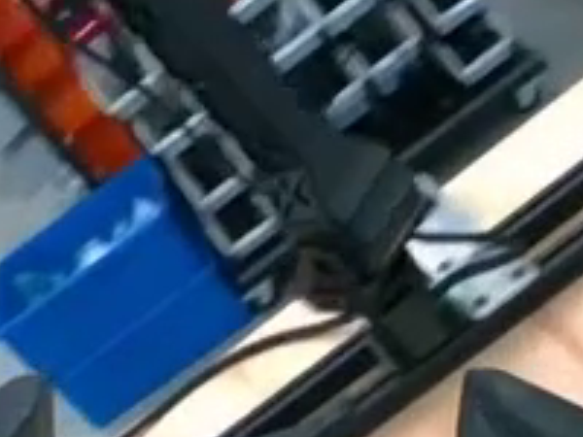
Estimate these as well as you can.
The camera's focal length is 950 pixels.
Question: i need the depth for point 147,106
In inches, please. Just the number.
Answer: 88.1

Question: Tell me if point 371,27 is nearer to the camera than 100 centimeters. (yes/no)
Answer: no

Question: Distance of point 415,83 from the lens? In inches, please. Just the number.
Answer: 90.9

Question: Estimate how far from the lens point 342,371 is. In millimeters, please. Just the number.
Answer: 675

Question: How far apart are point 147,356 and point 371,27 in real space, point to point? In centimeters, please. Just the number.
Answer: 97.3

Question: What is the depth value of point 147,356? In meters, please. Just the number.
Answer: 2.371

